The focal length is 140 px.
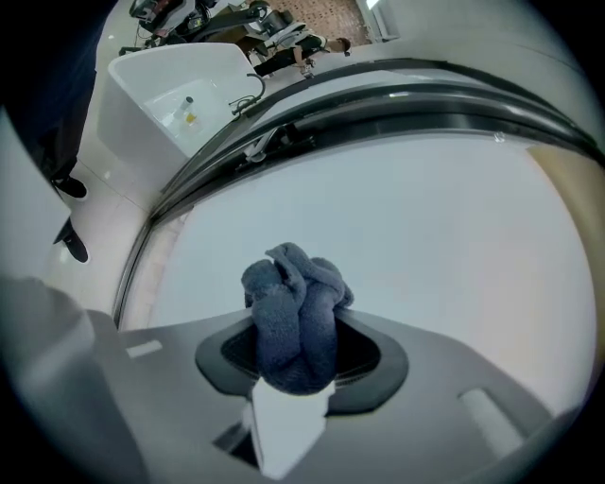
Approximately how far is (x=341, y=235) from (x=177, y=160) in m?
0.932

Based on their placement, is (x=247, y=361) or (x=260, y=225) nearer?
(x=247, y=361)

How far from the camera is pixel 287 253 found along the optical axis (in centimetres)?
9.5

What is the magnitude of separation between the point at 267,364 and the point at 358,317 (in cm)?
6.1

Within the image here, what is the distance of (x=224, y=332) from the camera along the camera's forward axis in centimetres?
5.8

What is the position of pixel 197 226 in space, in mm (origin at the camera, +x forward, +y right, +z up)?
(314, -266, 27)

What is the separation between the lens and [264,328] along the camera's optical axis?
0.228 feet

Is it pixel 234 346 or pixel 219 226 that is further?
pixel 219 226

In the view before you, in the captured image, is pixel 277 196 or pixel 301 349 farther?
pixel 277 196

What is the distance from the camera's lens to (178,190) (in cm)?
48.0

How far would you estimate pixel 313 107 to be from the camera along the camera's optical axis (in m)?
0.249

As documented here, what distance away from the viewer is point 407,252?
113 millimetres

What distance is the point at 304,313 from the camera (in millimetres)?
78

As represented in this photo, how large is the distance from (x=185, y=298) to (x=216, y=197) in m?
0.256

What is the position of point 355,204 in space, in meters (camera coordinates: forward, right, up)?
(0.160, 0.063, 0.038)

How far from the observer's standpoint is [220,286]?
0.187 meters

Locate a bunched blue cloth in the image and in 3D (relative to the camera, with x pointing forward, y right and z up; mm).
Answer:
(296, 321), at (74, -3, -48)

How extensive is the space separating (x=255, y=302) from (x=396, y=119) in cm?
33.3
